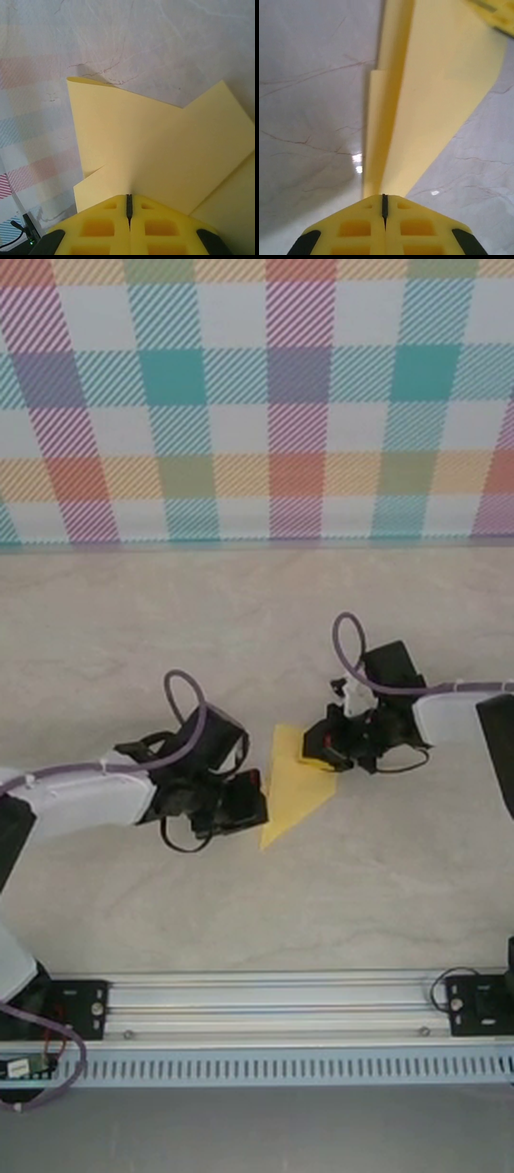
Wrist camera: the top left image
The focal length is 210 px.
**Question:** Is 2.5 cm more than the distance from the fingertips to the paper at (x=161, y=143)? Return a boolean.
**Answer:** False

